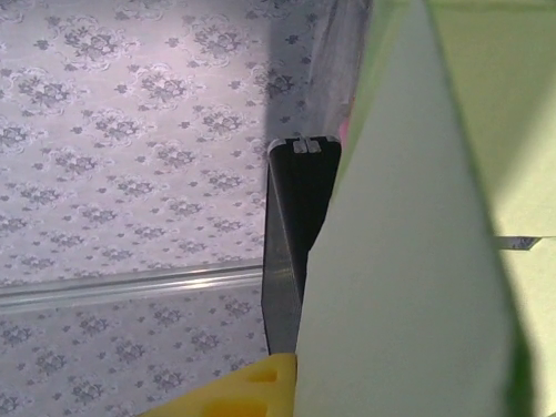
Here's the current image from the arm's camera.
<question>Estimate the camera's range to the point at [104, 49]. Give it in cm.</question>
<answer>46.3 cm</answer>
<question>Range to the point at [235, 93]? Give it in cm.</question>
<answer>53.3 cm</answer>
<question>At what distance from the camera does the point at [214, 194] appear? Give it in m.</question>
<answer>0.682 m</answer>
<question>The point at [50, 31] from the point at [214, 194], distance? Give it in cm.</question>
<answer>31.5 cm</answer>
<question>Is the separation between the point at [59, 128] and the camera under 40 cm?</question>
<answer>no</answer>
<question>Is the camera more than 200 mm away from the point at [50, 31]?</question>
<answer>yes</answer>
